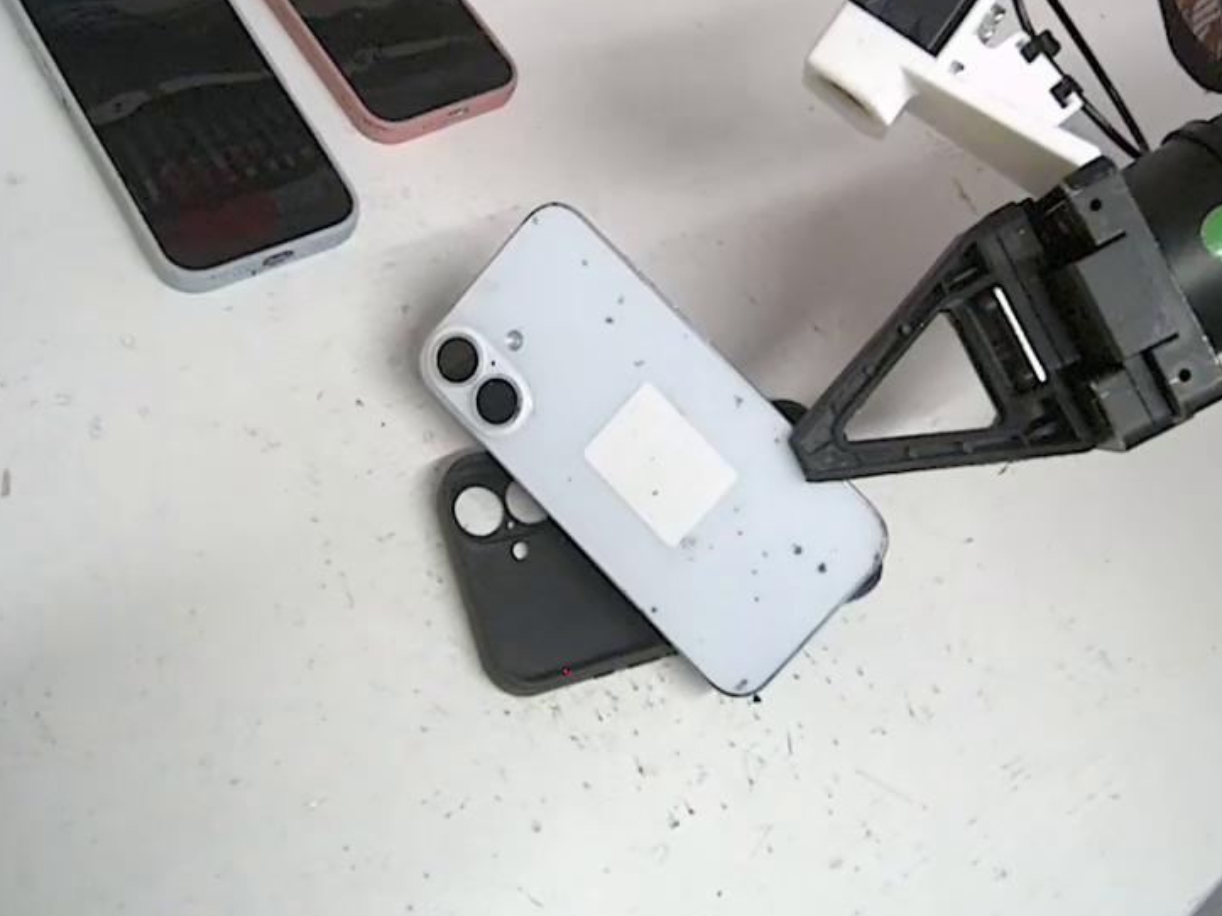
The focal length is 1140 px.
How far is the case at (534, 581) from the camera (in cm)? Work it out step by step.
Real size: about 4.4 cm
Endpoints: (473, 639), (574, 544)
Size in the image = sqrt((574 - 473)^2 + (639 - 544)^2) = 139 px
Depth = focal length * real size / size in the image = 1140 * 4.4 / 139 = 36.1 cm
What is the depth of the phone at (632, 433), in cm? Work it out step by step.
Real size: about 14.8 cm
Endpoints: (479, 277), (819, 624)
Size in the image = sqrt((819 - 479)^2 + (624 - 277)^2) = 486 px
Depth = focal length * real size / size in the image = 1140 * 14.8 / 486 = 34.7 cm
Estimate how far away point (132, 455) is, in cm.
34.2
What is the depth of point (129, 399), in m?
0.351
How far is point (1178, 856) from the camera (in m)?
0.386
